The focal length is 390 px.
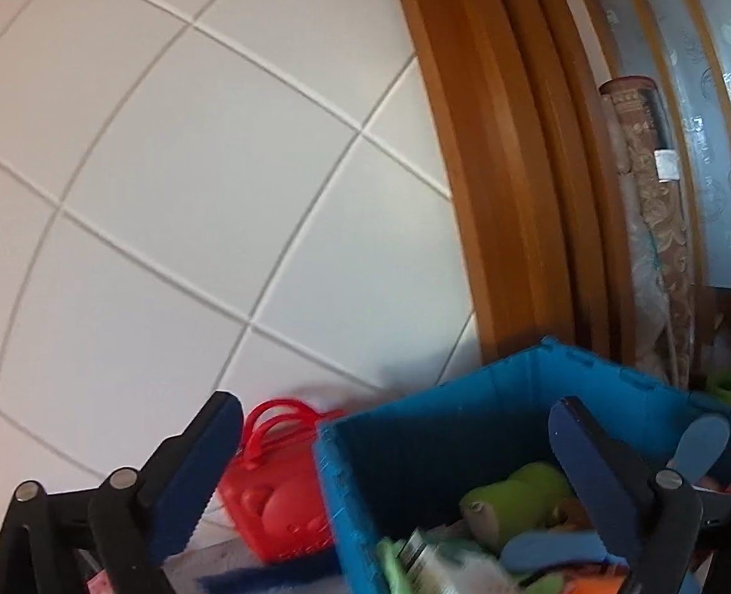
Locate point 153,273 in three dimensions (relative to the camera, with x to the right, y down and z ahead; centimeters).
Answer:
(-36.3, -3.8, 59.6)

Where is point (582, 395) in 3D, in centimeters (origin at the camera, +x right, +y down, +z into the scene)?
(32.0, 15.0, 50.4)

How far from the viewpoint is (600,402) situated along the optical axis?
1.524 feet

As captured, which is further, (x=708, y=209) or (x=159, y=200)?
(x=708, y=209)

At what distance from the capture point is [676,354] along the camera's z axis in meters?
0.913

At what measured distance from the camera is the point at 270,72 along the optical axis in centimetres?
62.6

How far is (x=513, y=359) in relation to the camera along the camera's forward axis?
1.940ft

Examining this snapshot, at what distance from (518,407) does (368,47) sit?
75.1 centimetres

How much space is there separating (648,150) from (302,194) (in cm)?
95.4

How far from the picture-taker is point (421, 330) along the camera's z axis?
2.603 ft

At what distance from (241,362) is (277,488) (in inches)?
9.13

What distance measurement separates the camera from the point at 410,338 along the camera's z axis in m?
0.787

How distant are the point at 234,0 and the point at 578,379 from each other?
0.917 metres

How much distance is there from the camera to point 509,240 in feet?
2.385

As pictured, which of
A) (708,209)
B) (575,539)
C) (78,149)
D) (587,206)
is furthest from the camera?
(708,209)

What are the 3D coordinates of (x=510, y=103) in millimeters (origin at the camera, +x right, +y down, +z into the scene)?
(276, -376, 651)

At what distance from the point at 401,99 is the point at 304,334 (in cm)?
50.9

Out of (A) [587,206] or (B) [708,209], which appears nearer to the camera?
(A) [587,206]

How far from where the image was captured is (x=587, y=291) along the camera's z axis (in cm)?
77.4

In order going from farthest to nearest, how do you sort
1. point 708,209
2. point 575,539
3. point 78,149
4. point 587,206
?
point 708,209 > point 587,206 > point 78,149 > point 575,539

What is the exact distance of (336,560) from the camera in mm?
571

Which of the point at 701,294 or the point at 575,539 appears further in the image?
the point at 701,294

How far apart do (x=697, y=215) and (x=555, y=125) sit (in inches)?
29.67
